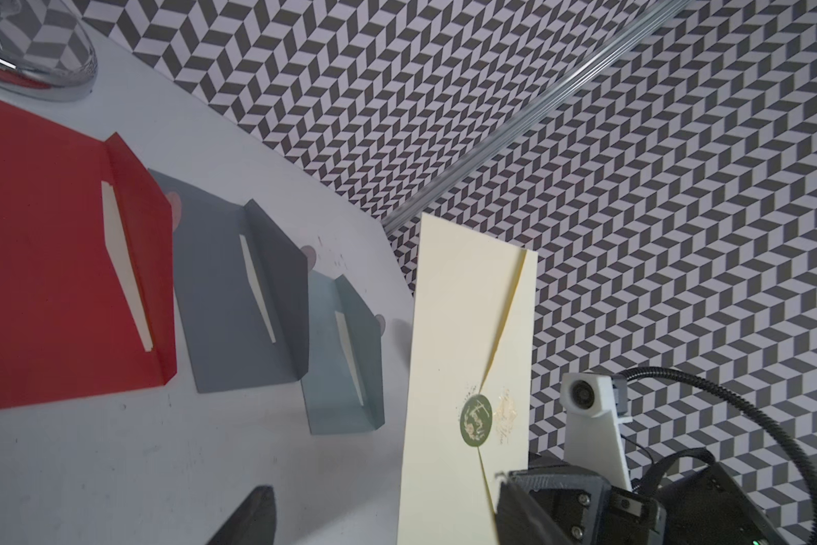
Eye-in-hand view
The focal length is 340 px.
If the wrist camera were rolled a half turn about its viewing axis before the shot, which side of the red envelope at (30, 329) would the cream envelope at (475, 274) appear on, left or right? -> Left.
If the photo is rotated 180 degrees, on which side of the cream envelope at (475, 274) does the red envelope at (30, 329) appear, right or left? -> Right.
